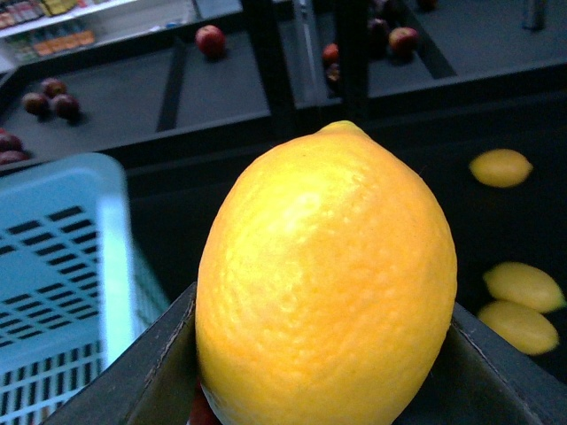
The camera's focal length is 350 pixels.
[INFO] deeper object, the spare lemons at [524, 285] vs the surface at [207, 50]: The surface at [207, 50]
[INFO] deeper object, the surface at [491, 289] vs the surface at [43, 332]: The surface at [491, 289]
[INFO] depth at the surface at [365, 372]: 6.5 cm
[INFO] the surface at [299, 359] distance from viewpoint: 6.3 cm
